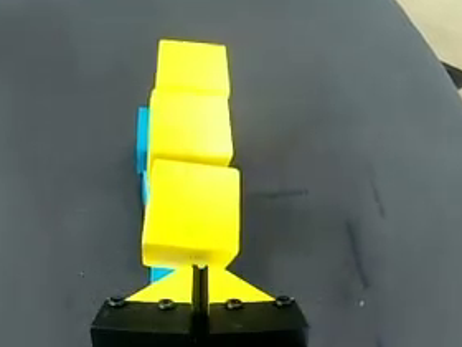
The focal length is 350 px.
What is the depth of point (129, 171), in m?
0.212
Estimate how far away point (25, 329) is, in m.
0.146
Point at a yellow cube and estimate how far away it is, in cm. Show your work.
Position in the image: (193, 205)
Edge pixels: (146, 213), (238, 215)
Size in the image = √((238 − 146)² + (215 − 213)²) = 92 px
Physical size ≈ 3.0 cm
Distance from the camera = focal length × physical size ÷ size in the image = 350 × 3.0 ÷ 92 = 11.4 cm
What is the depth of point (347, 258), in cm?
20.1
